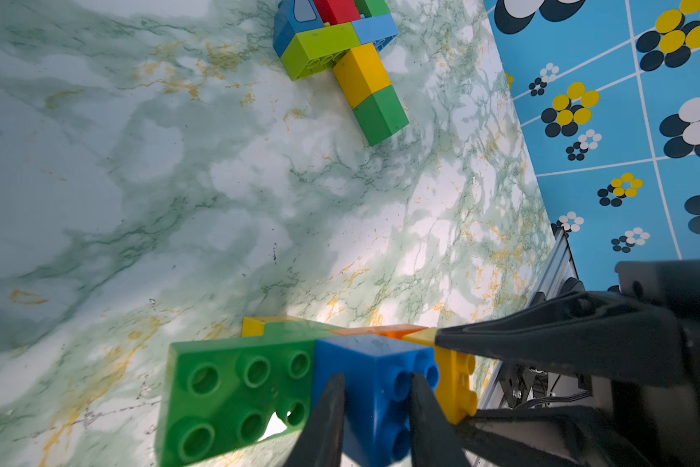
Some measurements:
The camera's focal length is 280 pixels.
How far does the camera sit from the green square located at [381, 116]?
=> 255 mm or so.
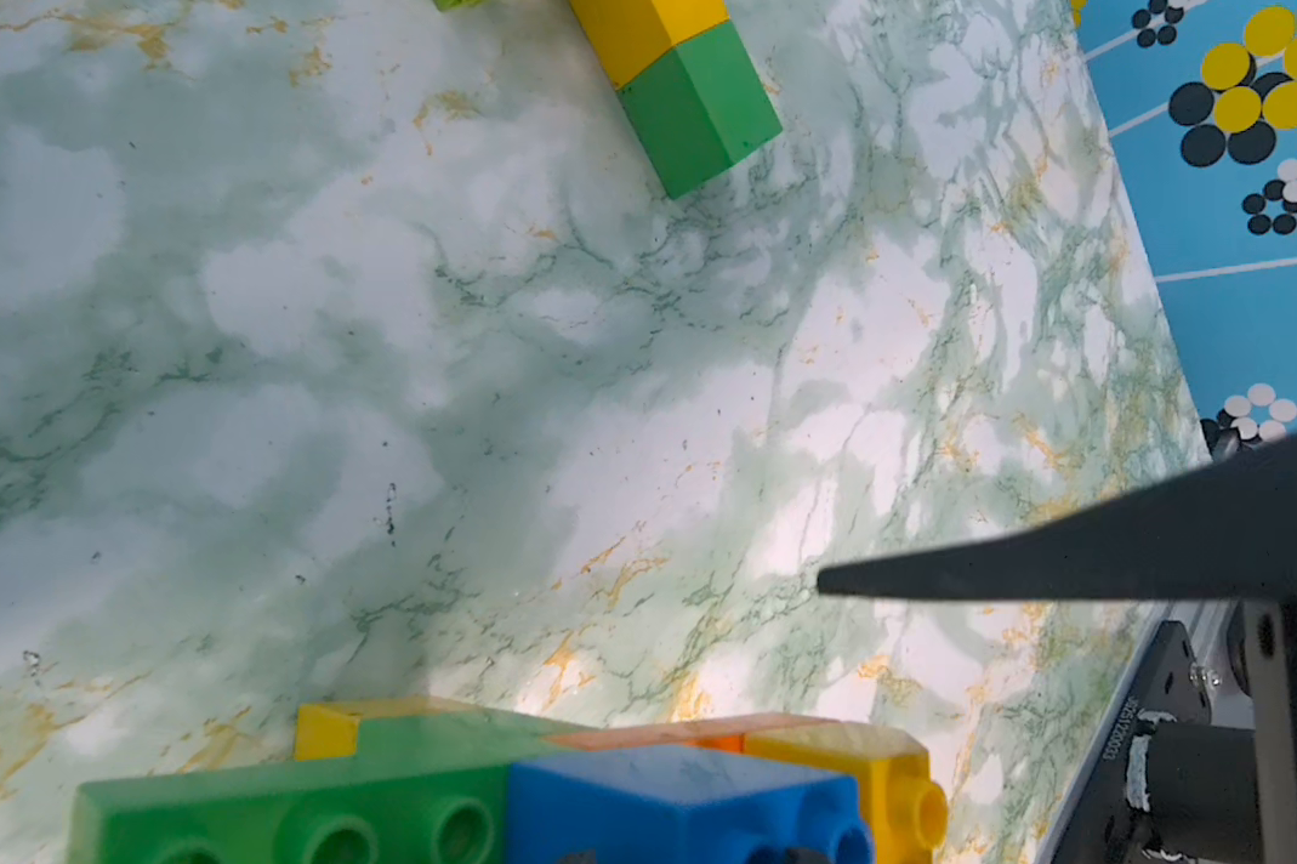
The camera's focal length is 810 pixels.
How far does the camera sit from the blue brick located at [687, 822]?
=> 86 mm or so.
